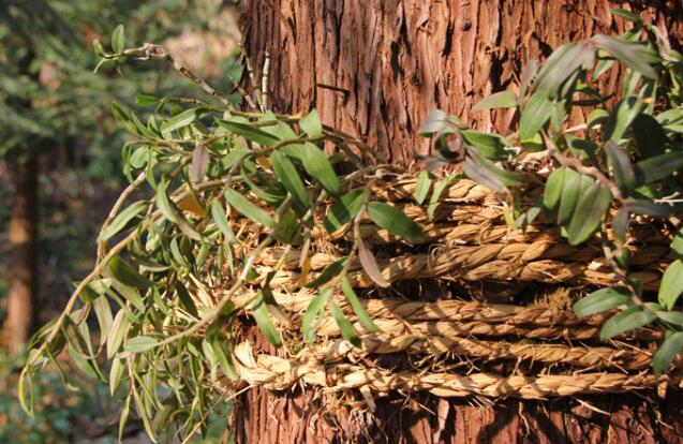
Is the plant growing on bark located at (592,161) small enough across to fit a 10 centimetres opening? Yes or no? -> no
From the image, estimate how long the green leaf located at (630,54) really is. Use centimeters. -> 4.5
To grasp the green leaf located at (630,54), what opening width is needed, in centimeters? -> 1.5
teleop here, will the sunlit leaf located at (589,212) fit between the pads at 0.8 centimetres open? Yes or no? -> no
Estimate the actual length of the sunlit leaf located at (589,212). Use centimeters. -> 4.2
